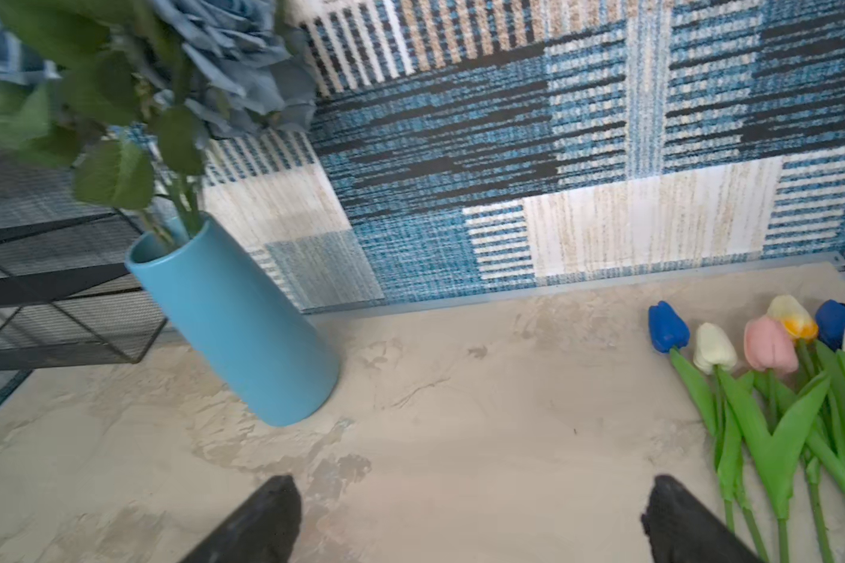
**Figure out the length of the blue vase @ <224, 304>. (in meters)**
It's about 0.206 meters long.

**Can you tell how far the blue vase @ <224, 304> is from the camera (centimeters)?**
Around 34.4 centimeters.

